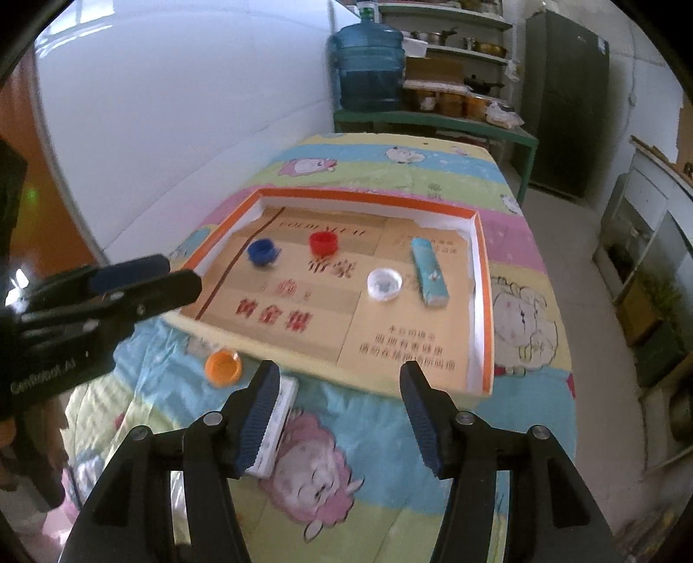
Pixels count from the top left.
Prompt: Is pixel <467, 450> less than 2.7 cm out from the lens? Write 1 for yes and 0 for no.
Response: 0

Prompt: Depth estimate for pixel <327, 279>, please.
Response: 25.5 cm

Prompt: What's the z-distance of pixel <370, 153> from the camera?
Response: 50.8 cm

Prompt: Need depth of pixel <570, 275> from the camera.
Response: 92.8 cm

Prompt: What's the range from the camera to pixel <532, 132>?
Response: 125.1 cm

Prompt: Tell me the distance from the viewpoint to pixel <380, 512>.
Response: 12.7 cm

